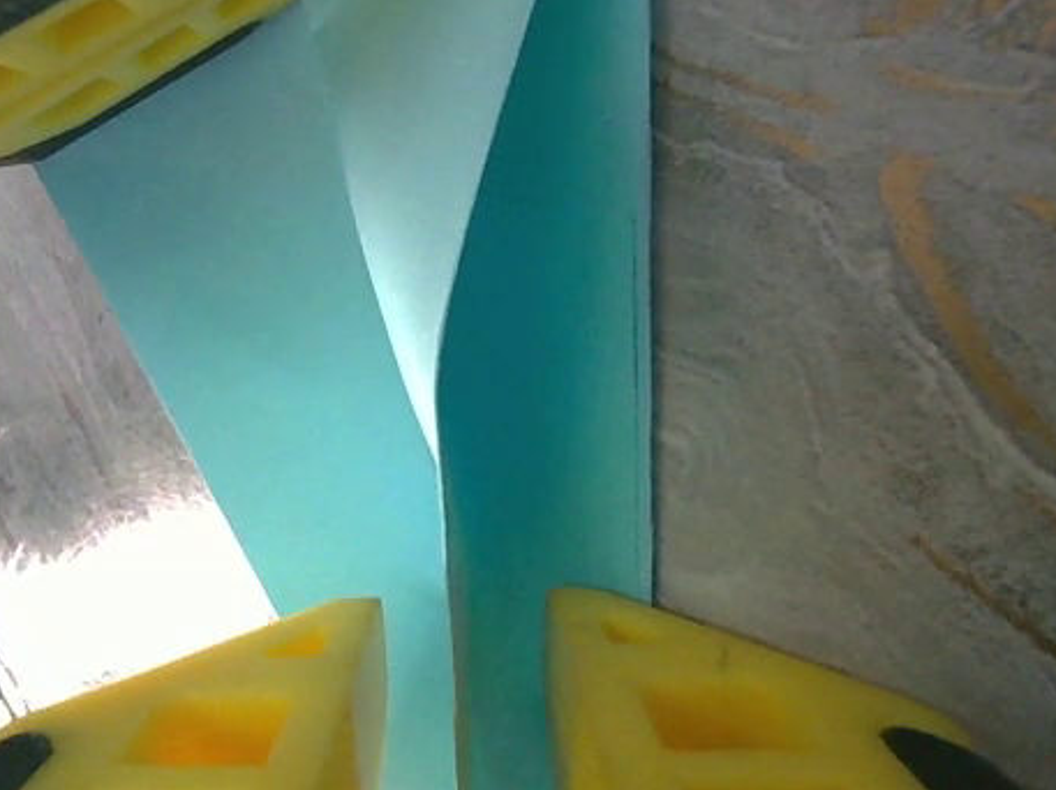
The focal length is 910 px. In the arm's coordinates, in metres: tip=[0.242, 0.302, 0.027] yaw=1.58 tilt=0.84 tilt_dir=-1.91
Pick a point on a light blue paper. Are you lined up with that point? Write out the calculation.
Light blue paper: pixel (271, 218)
Spot straight below the gripper: (539, 595)
Offset right in the image ≈ -0.047 m
Offset up in the image ≈ 0.040 m
Image right, in the arm's axes = (cos(yaw), sin(yaw)) = (cos(1.58), sin(1.58)) = (-0.009, 1.000)
Image up, in the arm's axes = (-sin(yaw), cos(yaw)) = (-1.000, -0.009)
Move = offset right · image right + offset up · image up = -0.047 · (-0.009, 1.000) + 0.040 · (-1.000, -0.009) = (-0.040, -0.047) m
Goal = tip + move = (0.242, 0.302) + (-0.040, -0.047) = (0.202, 0.255) m
Length of the move = √((-0.040)² + (-0.047)²) = 0.062 m
Lined up (within 0.02 m)? 0.062 ≥ 0.02, so no
